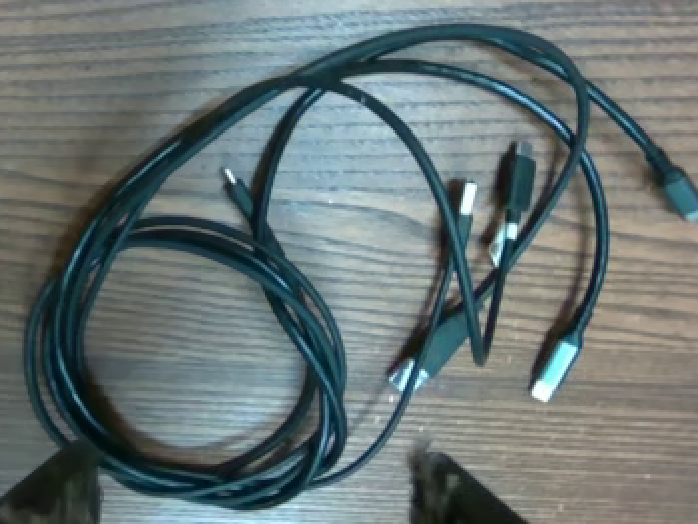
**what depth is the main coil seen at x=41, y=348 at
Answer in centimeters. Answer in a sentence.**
The camera is 23.8 centimeters from the main coil seen at x=41, y=348.

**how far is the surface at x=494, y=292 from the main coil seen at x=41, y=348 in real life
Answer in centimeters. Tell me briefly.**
Best guess: 18.3 centimeters.

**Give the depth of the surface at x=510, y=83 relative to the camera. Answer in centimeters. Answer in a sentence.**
The camera is 26.6 centimeters from the surface at x=510, y=83.

